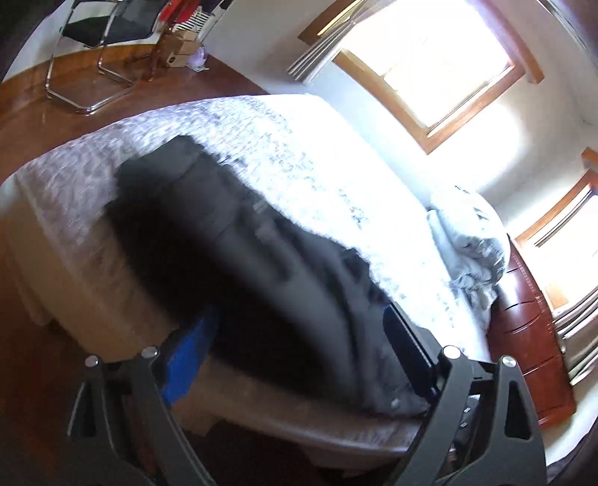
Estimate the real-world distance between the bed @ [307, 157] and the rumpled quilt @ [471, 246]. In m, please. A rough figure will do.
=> Roughly 1.14 metres.
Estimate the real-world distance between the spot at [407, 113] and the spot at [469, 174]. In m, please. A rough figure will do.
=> Roughly 0.92 metres.
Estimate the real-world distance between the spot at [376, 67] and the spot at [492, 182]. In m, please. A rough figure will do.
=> Roughly 1.71 metres.
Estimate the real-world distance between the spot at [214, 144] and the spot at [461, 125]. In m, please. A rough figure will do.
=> Roughly 2.36 metres.
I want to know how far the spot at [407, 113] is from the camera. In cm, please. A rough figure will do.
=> Roughly 174 centimetres.
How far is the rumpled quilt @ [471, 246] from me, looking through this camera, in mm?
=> Roughly 1105 millimetres.
